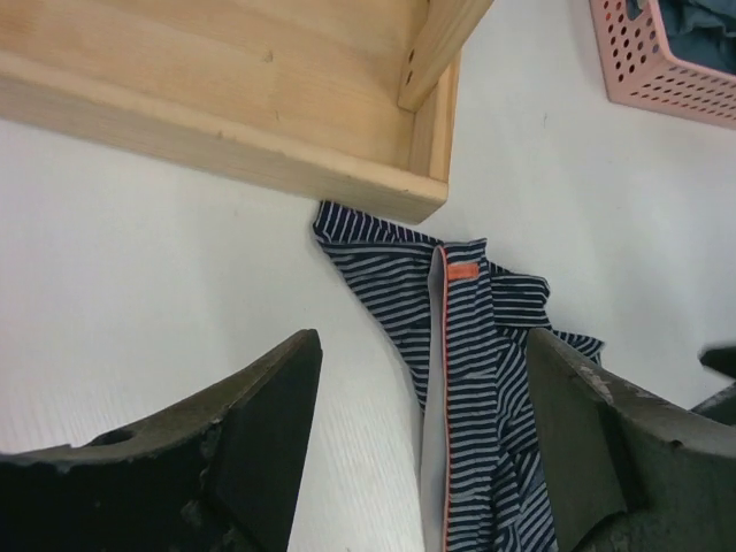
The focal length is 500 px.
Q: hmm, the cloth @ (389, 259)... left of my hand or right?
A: Left.
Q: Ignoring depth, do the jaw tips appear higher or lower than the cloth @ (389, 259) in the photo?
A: Lower.
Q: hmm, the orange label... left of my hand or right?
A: Right.
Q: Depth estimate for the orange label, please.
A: 14.0 inches.
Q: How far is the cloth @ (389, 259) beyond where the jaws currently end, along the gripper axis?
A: 6.2 inches.
